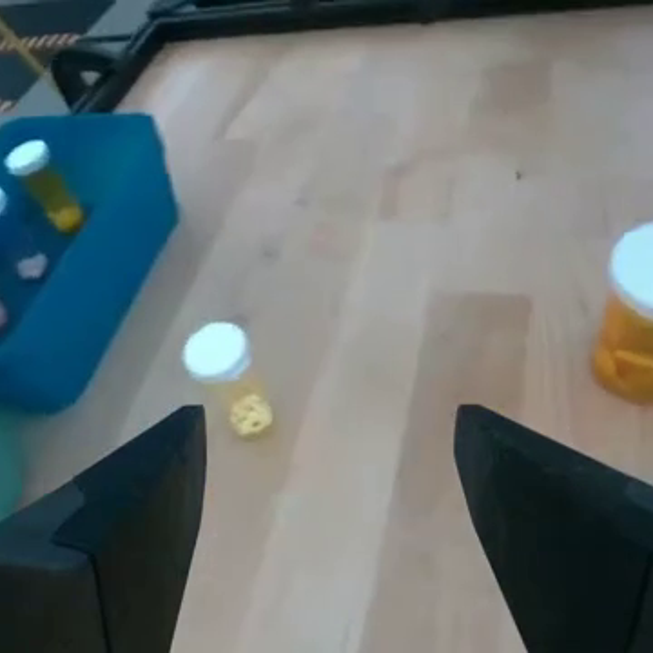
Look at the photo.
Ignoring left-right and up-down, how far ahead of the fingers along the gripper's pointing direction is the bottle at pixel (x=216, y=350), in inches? 4.9 in along the approach axis.
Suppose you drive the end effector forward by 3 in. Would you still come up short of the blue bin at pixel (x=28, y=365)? yes
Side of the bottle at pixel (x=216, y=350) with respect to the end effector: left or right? Hmm, left.
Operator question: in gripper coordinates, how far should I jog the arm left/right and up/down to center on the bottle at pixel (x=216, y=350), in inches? The sideways and vertical offset from the gripper's axis to the bottle at pixel (x=216, y=350) is 1.4 in left and 1.3 in down.
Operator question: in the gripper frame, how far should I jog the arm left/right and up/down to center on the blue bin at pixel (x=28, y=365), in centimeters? Move the gripper 13.1 cm left and 5.5 cm down.
